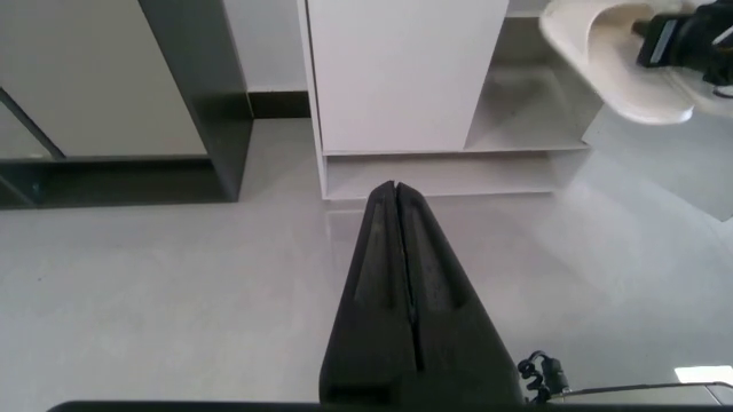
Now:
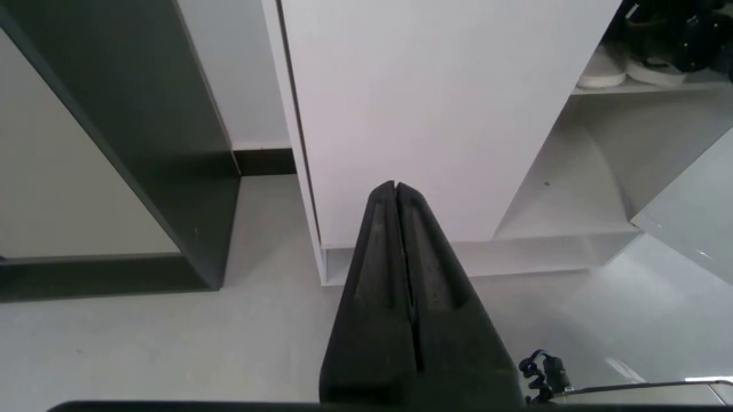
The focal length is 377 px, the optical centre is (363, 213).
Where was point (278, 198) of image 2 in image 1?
[289, 138]
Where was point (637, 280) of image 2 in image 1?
[593, 202]
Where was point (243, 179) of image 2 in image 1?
[255, 121]
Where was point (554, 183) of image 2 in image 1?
[519, 111]
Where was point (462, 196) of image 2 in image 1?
[435, 100]
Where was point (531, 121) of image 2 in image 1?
[483, 26]
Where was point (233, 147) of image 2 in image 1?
[247, 89]
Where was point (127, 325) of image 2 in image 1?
[160, 229]
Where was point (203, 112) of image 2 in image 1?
[227, 49]
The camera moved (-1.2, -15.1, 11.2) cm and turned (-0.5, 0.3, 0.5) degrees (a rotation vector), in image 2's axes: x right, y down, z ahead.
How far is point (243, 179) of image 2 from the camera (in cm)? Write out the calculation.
Same point in image 1: (255, 121)
Lens distortion: small
With the camera's turn undone = (255, 121) rotated by (0.5, -0.3, -0.5) degrees = (252, 118)
Parallax in y = 118 − 179 = -61 px
Pixels from centre = 118 − 213 = -95 px
Depth = (focal length × move down − pixels from centre × move ahead) ÷ parallax = (377 × (-15.1) − (-95) × 11.2) ÷ (-61) = (-5692.7 − (-1064)) ÷ (-61) = -4628.7 ÷ (-61) = 75.9 cm
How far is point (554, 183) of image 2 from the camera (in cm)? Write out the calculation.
Same point in image 1: (519, 111)
Lens distortion: small
With the camera's turn undone = (519, 111) rotated by (0.5, -0.3, -0.5) degrees = (516, 106)
Parallax in y = 106 − 183 = -77 px
Pixels from centre = 106 − 213 = -107 px
Depth = (focal length × move down − pixels from centre × move ahead) ÷ parallax = (377 × (-15.1) − (-107) × 11.2) ÷ (-77) = (-5692.7 − (-1198.4)) ÷ (-77) = -4494.3 ÷ (-77) = 58.4 cm
